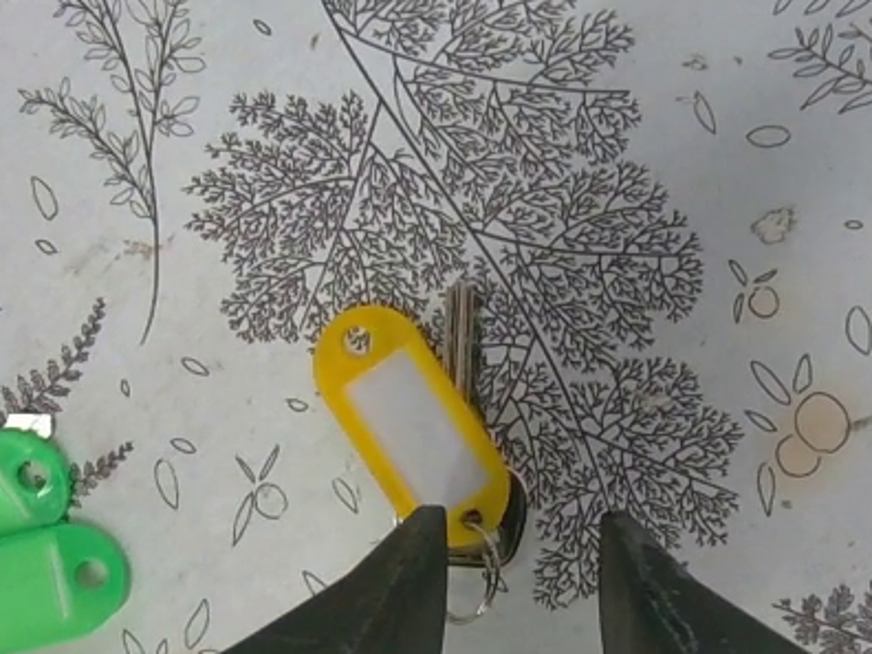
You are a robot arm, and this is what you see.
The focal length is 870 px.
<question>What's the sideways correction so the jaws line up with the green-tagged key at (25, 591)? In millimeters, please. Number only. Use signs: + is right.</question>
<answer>-94</answer>
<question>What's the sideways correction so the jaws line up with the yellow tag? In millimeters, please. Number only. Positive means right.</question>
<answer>-18</answer>
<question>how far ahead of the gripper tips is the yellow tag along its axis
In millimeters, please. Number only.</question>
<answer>18</answer>
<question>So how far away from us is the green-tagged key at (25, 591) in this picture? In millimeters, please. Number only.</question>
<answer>162</answer>
